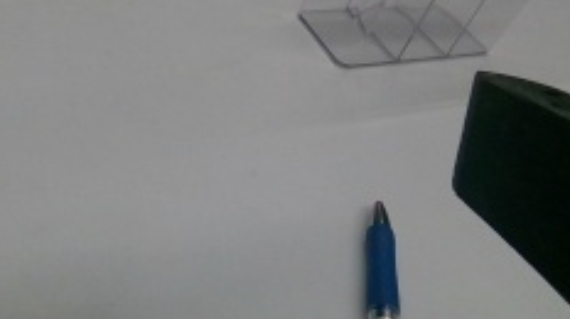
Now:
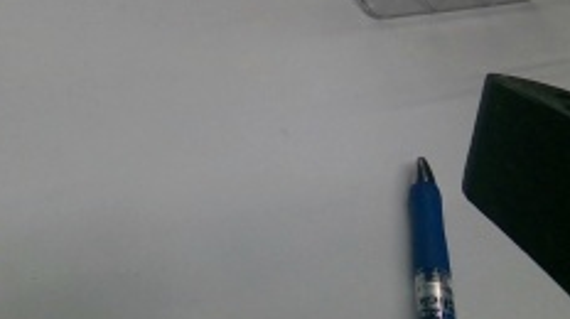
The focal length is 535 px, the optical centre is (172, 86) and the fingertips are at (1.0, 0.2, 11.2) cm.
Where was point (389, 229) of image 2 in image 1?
[347, 268]
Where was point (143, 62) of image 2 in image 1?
[125, 105]
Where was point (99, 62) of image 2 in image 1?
[84, 104]
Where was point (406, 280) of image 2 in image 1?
[359, 316]
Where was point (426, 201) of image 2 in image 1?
[380, 242]
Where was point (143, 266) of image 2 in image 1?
[118, 297]
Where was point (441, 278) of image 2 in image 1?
[390, 314]
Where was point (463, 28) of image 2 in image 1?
[424, 77]
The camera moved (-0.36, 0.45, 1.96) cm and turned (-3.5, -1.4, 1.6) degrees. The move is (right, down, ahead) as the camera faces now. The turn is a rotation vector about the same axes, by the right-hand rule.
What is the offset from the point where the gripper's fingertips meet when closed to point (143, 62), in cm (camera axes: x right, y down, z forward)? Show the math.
Same point in image 1: (125, 105)
Lens distortion: small
With the camera's turn undone = (125, 105) rotated by (3.5, 1.4, -1.6) degrees = (138, 73)
Shift in y = 73 - 62 = 11 px
Pixels from centre = 73 - 86 = -13 px
Depth = (focal length * move down - pixels from centre * move ahead) / shift = (535 * 0.45 - (-13) * 1.96) / 11 = (240.75 - (-25.48)) / 11 = 266.23 / 11 = 24.2 cm
Right of the camera = (x - centre x) * depth / focal length = (143 - 172) * 24.2 / 535 = -1.3 cm
Down from the camera = (y - centre y) * depth / focal length = (62 - 86) * 24.2 / 535 = -1.1 cm
From the fingertips = (right, down, depth) - fingertips = (-1.3, -1.1, 24.2) - (1.0, 0.2, 11.2) = (-2.3, -1.3, 13.0) cm
Would closing now pinch that exact spot? no
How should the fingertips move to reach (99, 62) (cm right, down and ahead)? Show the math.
Same point in image 1: (84, 104)
Lens distortion: small, but the shift is too small to rely on once the turn is undone
Depth by eye ~ 24.8 cm
Right of the camera = (x - centre x) * depth / focal length = (99 - 172) * 24.8 / 535 = -3.4 cm
Down from the camera = (y - centre y) * depth / focal length = (62 - 86) * 24.8 / 535 = -1.1 cm
From the fingertips = (right, down, depth) - fingertips = (-3.4, -1.1, 24.8) - (1.0, 0.2, 11.2) = (-4.4, -1.3, 13.6) cm
Would closing now pinch that exact spot? no
